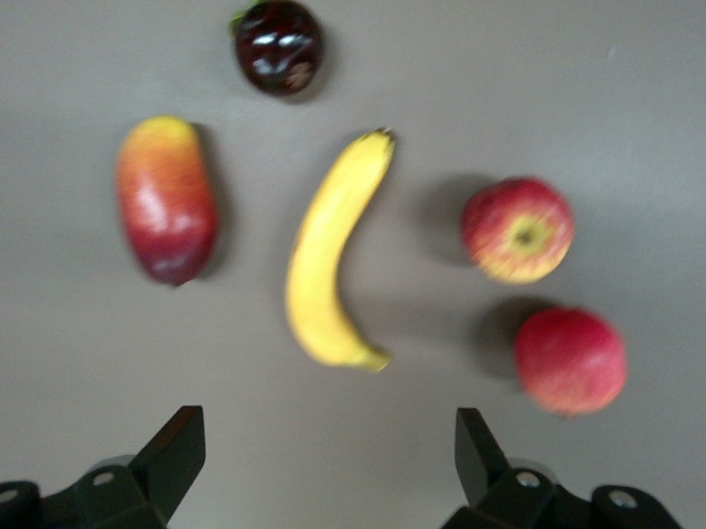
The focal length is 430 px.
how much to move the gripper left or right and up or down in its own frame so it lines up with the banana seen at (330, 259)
left by 0.9 cm; up by 5.6 cm
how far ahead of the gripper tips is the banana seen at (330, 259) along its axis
around 15.5 cm
